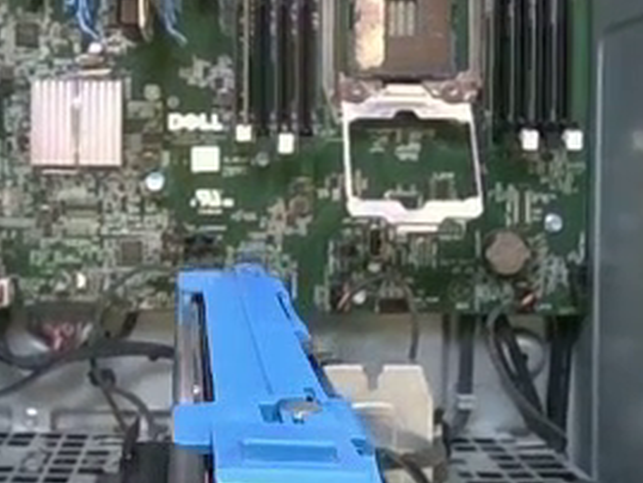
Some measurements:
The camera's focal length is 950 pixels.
Query: Is it the surface at x=445, y=292 or the surface at x=371, y=472 that's farther from the camera?
Result: The surface at x=445, y=292 is deeper.
Query: Tell me how far into the scene the surface at x=354, y=94 sits, measured from the camera.
Result: Looks like 18.4 inches.
Query: From the camera, how far is the surface at x=476, y=132?
Result: 19.0 inches from the camera.
Query: What distance is the surface at x=240, y=32 from the camera at?
Result: About 18.1 inches from the camera.
Query: is the camera less than 40 inches away from the surface at x=510, y=249
Yes or no?
Result: yes
